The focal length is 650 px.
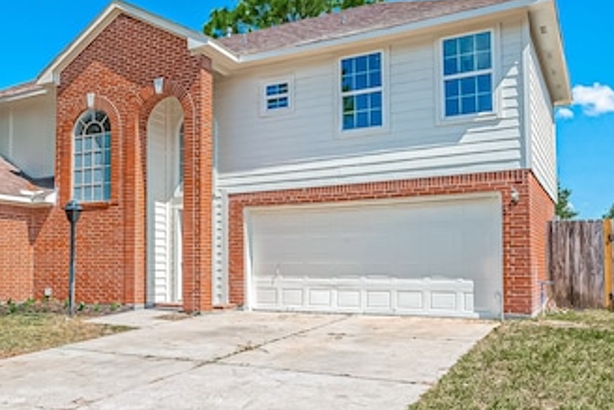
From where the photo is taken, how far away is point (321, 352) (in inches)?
323

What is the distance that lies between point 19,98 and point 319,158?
8488mm

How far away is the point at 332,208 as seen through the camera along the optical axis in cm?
1290

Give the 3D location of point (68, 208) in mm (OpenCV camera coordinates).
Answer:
(-4857, 77, 12770)

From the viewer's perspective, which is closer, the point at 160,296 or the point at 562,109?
the point at 160,296

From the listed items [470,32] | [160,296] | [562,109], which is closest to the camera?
[470,32]

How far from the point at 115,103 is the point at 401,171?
6459 millimetres

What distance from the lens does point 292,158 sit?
13.2m

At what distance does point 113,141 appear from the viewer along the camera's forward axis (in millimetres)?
14092

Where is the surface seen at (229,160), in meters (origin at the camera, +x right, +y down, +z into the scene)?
(-1.69, -0.97, 13.83)

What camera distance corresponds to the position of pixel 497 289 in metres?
11.5

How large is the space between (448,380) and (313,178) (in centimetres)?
691

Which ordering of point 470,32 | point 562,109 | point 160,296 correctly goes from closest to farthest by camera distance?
1. point 470,32
2. point 160,296
3. point 562,109

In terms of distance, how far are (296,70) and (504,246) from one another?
5.28 meters

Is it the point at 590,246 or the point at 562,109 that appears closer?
the point at 590,246

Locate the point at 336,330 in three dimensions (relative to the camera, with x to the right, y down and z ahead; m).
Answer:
(0.41, 1.92, 10.23)

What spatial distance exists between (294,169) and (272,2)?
2074cm

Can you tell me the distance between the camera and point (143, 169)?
1374cm

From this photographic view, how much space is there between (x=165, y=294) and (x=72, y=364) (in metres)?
6.85

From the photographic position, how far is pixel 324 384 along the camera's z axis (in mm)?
6459

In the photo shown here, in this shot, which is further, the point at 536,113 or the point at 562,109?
the point at 562,109

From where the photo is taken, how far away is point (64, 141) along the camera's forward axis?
1466 centimetres

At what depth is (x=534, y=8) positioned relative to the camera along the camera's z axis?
37.0 feet
